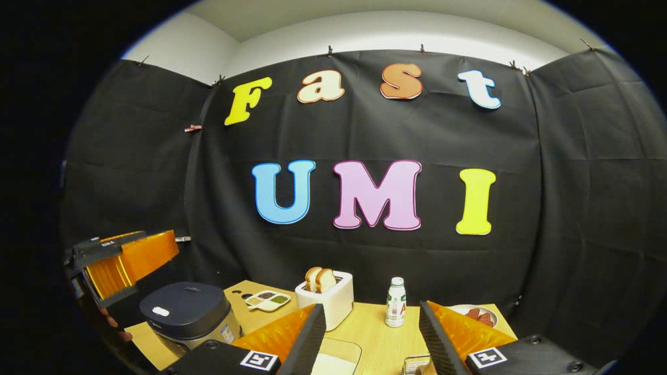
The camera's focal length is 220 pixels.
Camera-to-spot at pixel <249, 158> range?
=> 1.017 m
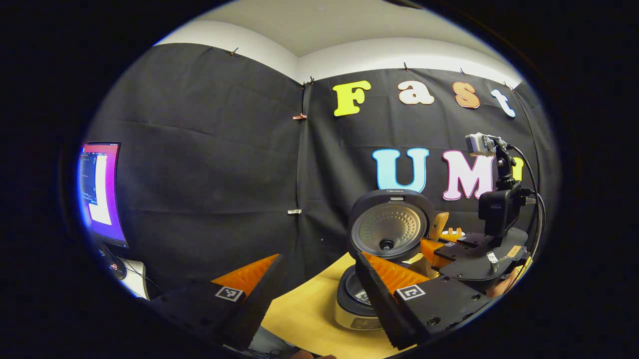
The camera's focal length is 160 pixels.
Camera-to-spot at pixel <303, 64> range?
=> 1.234 m
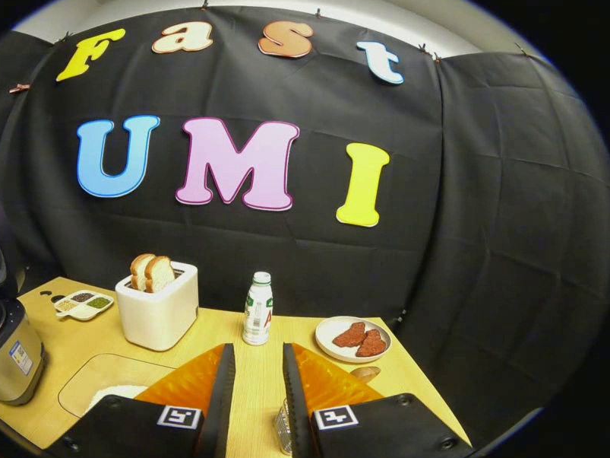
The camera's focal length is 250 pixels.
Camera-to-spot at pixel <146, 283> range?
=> 0.399 m
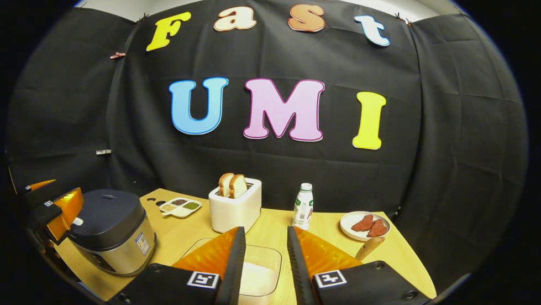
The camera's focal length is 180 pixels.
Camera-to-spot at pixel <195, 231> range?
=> 0.508 m
